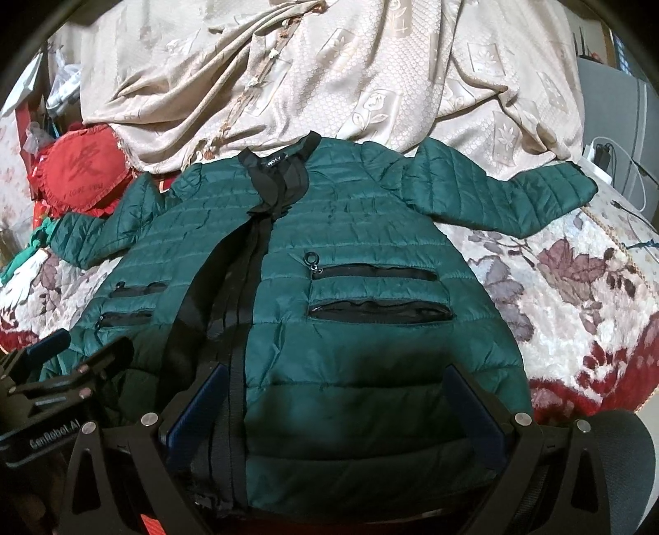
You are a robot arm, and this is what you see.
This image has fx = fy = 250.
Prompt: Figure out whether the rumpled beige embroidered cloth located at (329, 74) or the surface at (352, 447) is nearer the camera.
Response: Pretty sure it's the surface at (352, 447).

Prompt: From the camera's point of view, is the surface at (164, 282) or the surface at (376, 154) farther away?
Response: The surface at (376, 154) lies farther out.

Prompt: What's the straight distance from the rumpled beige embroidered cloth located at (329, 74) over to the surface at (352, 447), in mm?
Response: I'd say 655 millimeters.

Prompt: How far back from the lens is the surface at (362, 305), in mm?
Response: Close to 196 millimeters.

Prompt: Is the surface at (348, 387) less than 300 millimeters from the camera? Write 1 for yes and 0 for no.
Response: 1

